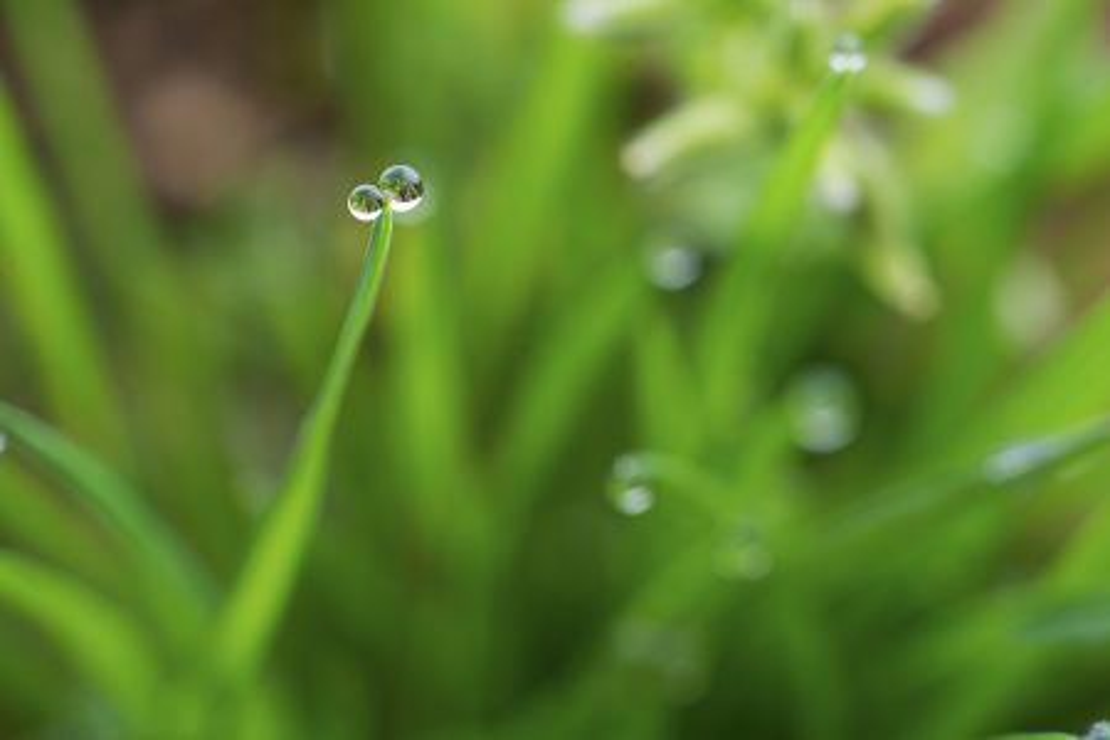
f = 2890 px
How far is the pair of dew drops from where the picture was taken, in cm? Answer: 12.5 centimetres.
